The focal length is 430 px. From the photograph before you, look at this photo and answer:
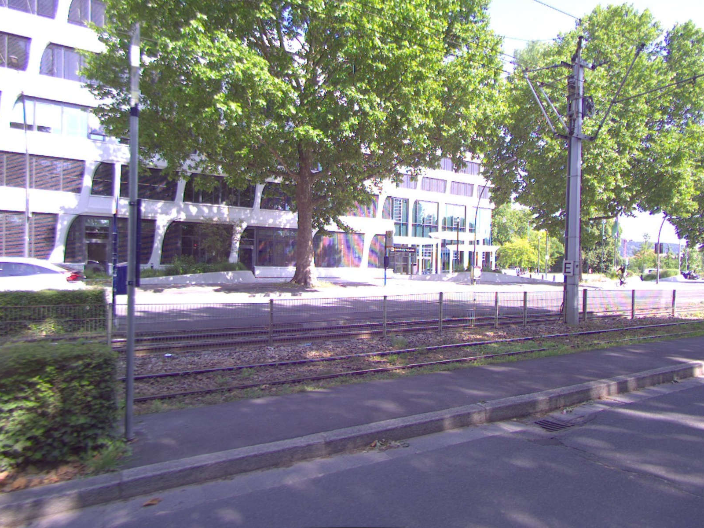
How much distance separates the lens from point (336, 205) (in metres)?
26.5

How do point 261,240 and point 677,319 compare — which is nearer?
point 677,319

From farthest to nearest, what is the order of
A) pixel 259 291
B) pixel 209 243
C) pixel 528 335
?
pixel 209 243 > pixel 259 291 > pixel 528 335

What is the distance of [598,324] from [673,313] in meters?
4.85

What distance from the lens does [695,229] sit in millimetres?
48610

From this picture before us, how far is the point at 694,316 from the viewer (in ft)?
43.8

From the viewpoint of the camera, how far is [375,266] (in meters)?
40.2

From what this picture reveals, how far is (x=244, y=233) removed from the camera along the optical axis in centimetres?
2821

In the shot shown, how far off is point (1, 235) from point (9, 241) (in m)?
0.55

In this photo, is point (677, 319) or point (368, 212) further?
point (368, 212)

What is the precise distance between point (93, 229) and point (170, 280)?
9825 millimetres

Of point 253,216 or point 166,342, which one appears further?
point 253,216

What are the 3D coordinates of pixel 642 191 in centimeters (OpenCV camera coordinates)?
(2183, -523, 3230)

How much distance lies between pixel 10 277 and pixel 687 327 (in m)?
16.7

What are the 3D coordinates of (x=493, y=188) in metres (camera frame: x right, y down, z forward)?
(12.20, -6.28, 37.20)

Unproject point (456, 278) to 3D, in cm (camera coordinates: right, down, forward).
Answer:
(802, 108, 3310)

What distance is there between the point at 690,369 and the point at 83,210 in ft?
107

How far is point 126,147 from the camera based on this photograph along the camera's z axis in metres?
3.51

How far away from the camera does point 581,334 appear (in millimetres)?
9776

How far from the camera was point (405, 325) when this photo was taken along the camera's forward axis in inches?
415

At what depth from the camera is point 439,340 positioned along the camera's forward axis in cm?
880

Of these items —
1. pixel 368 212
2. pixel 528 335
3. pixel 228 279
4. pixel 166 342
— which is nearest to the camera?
pixel 166 342

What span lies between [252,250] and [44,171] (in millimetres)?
14387
